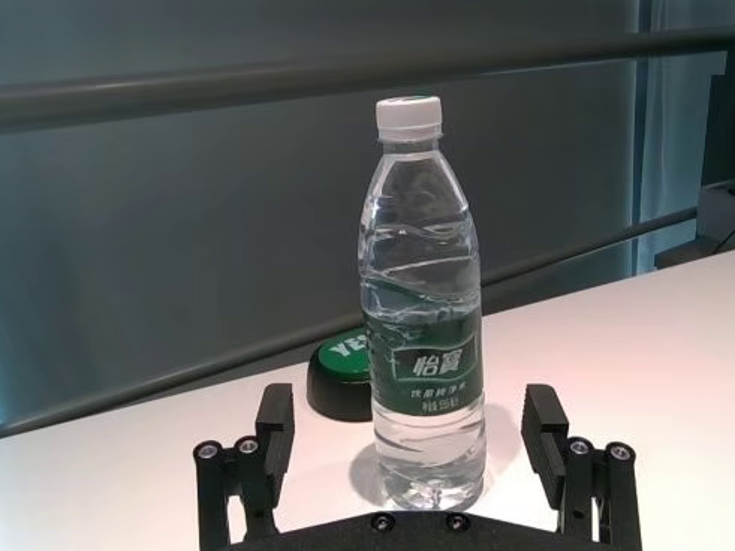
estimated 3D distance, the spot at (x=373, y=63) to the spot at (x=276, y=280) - 17.3 inches
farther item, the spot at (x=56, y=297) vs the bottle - The spot at (x=56, y=297)
